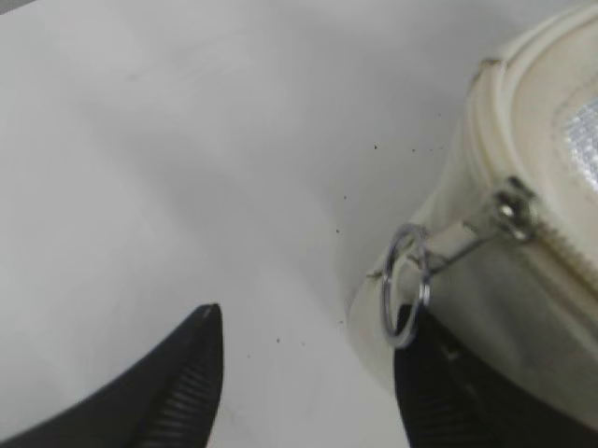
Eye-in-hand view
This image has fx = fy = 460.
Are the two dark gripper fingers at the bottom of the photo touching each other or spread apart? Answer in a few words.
spread apart

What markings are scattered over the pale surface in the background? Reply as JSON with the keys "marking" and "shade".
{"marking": "small specks", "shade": "dark"}

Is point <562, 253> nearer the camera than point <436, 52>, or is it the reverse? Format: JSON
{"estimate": "point <562, 253>"}

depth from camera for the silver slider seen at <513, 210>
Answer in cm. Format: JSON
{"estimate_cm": 8.1}

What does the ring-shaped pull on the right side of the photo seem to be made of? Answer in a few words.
shiny metal

